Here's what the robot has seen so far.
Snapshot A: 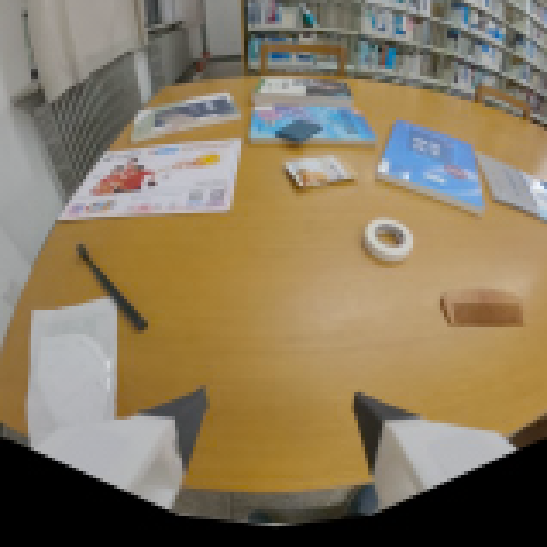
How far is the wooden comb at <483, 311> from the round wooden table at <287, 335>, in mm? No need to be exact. 245
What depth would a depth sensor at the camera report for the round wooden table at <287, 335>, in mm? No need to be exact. 299
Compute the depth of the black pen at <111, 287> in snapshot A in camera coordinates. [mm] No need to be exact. 331
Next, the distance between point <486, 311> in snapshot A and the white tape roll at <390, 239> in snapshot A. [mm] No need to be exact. 164
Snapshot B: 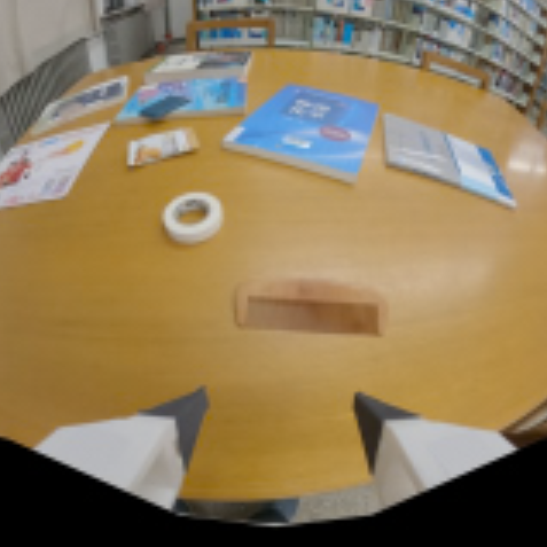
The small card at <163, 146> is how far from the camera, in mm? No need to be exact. 407
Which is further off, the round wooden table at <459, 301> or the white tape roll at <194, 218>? white tape roll
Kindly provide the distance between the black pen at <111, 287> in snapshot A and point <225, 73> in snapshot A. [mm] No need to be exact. 3777
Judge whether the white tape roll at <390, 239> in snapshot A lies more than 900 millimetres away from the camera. No.
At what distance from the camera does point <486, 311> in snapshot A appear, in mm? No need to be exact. 303
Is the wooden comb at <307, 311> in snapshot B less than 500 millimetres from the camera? Yes.
